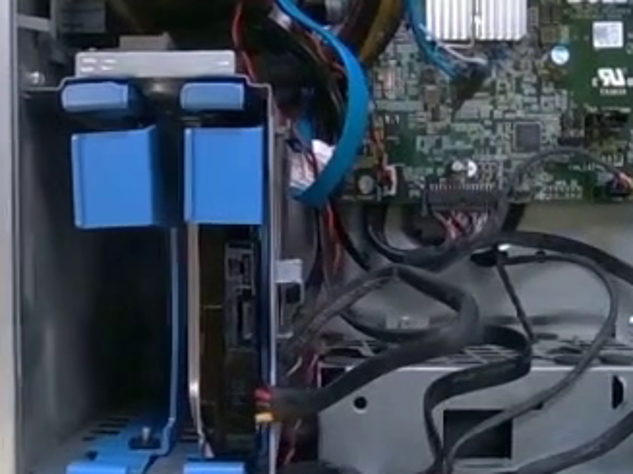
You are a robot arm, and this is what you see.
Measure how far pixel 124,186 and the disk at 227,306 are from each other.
44 millimetres
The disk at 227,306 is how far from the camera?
213 millimetres
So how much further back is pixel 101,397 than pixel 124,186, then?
78 millimetres
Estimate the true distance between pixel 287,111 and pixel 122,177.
102 millimetres
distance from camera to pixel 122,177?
209 millimetres
